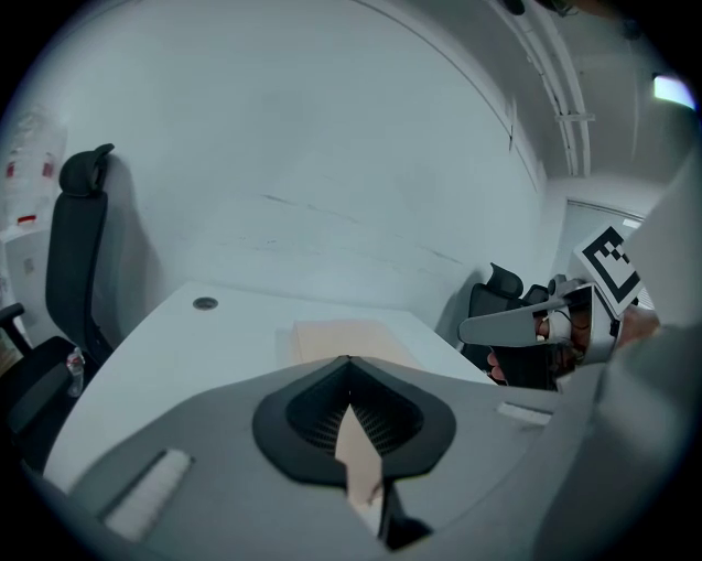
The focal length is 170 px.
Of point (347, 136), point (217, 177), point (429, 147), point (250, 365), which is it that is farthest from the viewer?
point (429, 147)

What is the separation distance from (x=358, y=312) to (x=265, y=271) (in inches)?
14.31

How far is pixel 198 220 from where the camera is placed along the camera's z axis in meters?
0.375

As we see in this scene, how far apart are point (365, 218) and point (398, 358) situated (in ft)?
1.495

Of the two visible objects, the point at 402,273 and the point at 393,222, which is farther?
the point at 402,273

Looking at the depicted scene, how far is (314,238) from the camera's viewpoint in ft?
1.731

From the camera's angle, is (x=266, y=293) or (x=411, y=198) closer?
(x=266, y=293)

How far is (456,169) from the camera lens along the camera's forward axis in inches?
24.60

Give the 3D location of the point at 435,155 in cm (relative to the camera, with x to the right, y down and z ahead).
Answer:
(36.5, -53.4, 56.7)

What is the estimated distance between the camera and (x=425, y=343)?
53.8 centimetres

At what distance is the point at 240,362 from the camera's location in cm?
26.7

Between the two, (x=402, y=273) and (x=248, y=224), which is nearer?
(x=248, y=224)

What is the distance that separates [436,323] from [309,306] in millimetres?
800

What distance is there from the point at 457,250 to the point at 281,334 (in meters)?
0.908

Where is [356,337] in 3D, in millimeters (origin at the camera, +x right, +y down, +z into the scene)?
(12, 128, 359)

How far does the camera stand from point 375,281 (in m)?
0.670

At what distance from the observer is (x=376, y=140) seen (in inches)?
18.65

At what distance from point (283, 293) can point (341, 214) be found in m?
0.333

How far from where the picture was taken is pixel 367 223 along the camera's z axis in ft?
1.886

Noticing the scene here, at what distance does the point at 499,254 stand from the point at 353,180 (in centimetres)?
125.0

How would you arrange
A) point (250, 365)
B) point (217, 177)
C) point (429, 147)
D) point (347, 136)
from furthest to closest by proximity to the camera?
point (429, 147)
point (347, 136)
point (217, 177)
point (250, 365)

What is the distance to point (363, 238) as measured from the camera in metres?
0.589

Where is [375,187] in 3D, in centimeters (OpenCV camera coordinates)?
(8.6, -32.7, 53.8)
